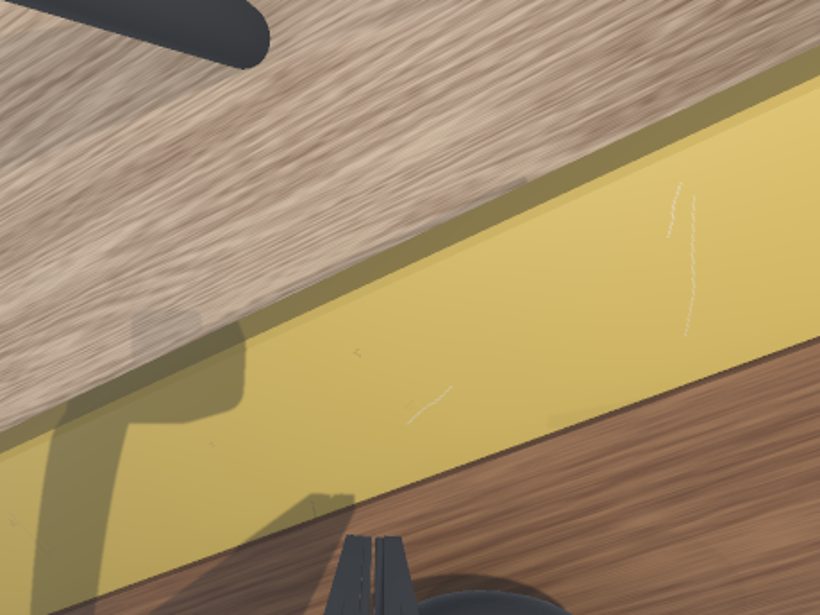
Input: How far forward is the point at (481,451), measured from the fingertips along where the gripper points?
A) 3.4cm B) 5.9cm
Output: A
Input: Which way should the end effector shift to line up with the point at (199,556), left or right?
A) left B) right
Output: A
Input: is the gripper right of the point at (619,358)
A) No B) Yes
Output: A
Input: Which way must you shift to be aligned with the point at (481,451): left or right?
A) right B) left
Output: A
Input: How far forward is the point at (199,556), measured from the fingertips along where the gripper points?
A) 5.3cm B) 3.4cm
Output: B
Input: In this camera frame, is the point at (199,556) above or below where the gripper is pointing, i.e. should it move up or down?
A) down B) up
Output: A
